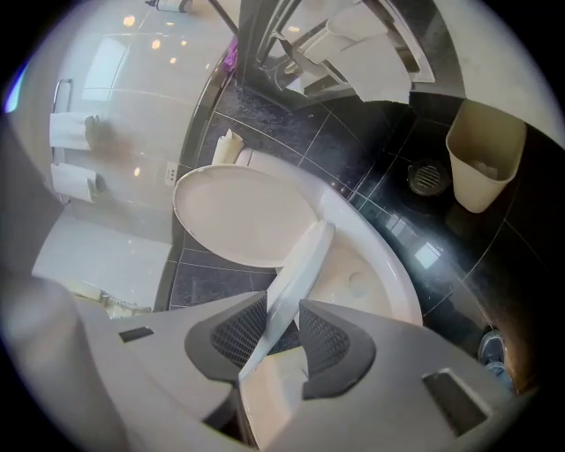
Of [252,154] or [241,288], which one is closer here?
[252,154]

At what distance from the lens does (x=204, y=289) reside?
562 mm

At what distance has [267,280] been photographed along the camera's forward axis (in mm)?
814

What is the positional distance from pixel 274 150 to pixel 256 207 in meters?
0.286

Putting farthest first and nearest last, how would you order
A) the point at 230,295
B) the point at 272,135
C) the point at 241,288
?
the point at 241,288 → the point at 230,295 → the point at 272,135

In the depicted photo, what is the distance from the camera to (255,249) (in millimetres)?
479

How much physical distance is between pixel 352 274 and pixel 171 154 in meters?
0.852

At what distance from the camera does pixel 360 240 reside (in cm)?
30.1

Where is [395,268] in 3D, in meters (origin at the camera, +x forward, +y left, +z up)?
(0.221, -0.230, -0.079)

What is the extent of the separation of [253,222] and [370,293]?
0.478 metres

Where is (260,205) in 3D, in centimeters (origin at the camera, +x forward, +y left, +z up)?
(38.6, 6.8, 7.4)

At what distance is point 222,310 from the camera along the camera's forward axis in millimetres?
73

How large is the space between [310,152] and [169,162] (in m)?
0.594

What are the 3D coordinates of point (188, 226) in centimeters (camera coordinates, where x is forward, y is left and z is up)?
(39.5, 32.2, 1.3)

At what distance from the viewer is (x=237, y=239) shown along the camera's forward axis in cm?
45.1

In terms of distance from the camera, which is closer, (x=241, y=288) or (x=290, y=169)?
(x=290, y=169)

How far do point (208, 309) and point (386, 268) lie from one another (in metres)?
0.314

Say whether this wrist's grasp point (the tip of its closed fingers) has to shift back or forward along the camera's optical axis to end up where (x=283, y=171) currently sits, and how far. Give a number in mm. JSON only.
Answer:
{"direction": "forward", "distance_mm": 280}

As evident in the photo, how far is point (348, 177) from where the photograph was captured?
0.682m

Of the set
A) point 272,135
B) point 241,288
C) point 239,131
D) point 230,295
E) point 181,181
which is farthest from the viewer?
point 241,288

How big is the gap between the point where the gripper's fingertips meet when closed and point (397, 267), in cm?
27.3

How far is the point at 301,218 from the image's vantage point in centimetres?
41.5

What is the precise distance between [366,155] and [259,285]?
0.968 meters

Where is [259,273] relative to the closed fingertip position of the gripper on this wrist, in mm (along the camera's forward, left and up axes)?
(718, 152, -223)

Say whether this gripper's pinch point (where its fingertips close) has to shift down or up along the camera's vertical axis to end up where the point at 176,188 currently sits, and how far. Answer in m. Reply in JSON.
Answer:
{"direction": "up", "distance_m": 0.176}

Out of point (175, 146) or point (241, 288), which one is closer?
point (175, 146)

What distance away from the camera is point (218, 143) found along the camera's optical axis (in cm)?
37.8
